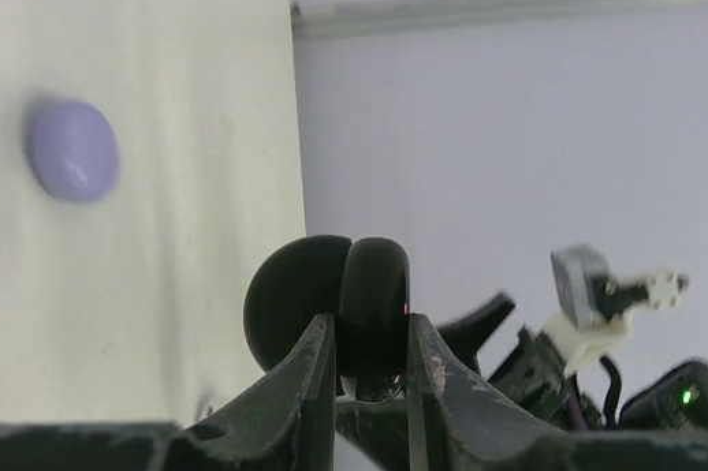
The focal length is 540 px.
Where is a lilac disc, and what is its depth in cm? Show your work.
Location: (73, 149)
Endpoints: (74, 101), (74, 201)
Apparent size = 201 − 101 = 100 px
Actual size ≈ 4.6 cm
Distance = focal length × actual size ÷ apparent size = 540 × 4.6 ÷ 100 = 24.8 cm
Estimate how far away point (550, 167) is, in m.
0.805
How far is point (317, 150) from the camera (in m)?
0.837
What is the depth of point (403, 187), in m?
0.828
